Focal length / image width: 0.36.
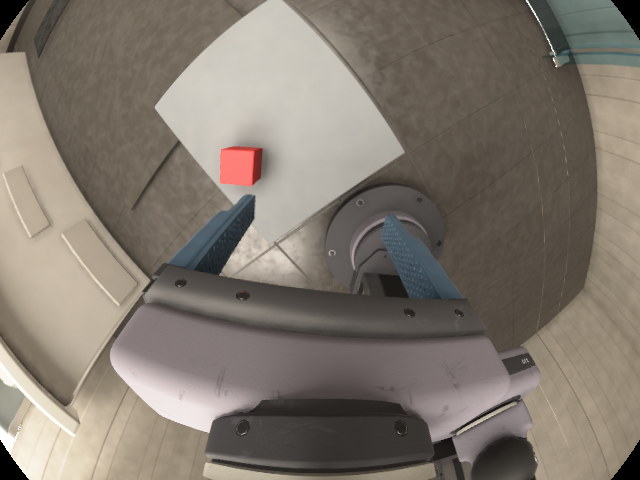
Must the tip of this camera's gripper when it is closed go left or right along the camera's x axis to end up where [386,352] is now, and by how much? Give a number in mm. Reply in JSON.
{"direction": "right", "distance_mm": 19}

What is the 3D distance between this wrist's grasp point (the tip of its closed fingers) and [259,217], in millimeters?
197

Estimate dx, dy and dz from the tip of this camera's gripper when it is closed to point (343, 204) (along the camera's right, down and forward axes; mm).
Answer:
(81, -100, 566)

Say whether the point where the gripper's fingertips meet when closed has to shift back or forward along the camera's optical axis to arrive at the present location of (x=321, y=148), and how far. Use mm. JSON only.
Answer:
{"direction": "forward", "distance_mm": 116}

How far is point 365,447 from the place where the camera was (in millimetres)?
28

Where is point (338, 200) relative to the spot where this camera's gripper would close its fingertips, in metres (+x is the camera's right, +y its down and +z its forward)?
(0.065, -0.118, 0.588)

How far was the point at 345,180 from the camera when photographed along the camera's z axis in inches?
13.61

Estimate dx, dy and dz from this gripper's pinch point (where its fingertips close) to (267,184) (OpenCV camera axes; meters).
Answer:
(-0.084, -0.066, 0.141)

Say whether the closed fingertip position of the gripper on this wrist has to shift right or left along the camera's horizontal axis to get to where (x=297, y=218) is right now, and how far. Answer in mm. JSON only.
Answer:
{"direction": "left", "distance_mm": 38}

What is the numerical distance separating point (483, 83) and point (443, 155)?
0.36 meters

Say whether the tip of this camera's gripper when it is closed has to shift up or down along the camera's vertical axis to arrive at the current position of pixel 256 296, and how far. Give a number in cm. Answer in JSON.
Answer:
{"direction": "down", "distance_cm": 4.1}

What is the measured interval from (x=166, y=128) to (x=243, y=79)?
600 millimetres

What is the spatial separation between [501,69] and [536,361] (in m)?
2.21

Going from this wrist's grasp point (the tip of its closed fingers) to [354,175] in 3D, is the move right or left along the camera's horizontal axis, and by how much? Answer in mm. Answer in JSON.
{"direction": "right", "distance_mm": 54}

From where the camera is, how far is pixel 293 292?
0.252 feet

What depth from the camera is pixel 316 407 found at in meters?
0.04

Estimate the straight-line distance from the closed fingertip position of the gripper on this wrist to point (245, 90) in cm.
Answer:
24.2

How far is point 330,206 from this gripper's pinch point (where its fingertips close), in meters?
0.61

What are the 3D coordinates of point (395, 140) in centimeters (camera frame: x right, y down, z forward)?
(11.6, -15.3, 31.4)

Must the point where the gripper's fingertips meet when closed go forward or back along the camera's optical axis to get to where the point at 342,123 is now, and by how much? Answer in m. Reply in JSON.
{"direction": "forward", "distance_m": 0.098}
